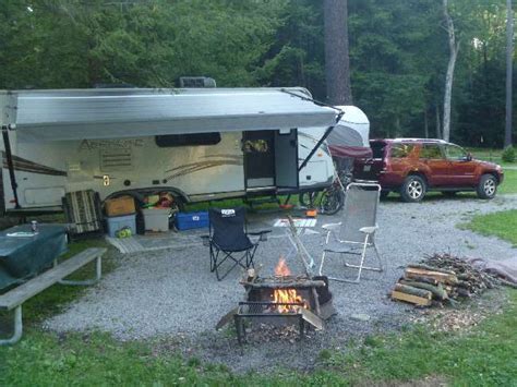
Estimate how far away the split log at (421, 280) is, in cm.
603.9
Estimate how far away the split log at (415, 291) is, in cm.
585.4
